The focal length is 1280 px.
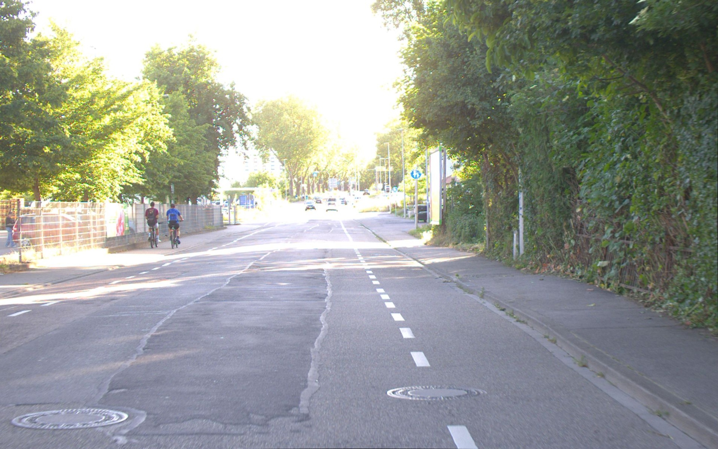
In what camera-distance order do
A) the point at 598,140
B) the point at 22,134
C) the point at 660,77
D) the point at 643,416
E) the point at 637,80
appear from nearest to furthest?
1. the point at 643,416
2. the point at 660,77
3. the point at 637,80
4. the point at 598,140
5. the point at 22,134

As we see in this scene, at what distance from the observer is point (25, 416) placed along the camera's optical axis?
890cm

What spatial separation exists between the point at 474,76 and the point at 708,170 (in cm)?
1323

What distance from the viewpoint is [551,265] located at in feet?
81.5

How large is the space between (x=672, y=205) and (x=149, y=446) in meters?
9.88

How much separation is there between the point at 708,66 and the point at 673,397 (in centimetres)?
455

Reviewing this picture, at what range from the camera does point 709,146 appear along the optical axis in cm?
1330

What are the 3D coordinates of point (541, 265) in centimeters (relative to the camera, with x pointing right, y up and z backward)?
(376, -93, -2604)

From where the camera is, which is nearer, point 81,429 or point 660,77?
point 81,429

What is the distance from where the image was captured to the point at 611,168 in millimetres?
19885

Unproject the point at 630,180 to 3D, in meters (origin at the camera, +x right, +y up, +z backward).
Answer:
(3.99, 0.56, -18.71)

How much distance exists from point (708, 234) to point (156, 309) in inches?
302

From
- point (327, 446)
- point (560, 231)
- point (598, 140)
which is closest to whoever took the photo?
point (327, 446)

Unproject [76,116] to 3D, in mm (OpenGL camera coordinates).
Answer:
(-8260, 3035, -37813)

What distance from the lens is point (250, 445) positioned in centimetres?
783

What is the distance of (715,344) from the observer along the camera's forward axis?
1193 cm

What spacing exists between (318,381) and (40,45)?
23.4m

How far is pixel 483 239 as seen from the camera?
138 ft

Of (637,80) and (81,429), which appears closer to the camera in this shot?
(81,429)

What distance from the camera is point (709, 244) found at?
14068mm

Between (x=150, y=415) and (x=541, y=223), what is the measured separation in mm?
18124

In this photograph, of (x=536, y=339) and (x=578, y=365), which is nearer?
(x=578, y=365)

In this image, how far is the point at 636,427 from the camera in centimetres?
849
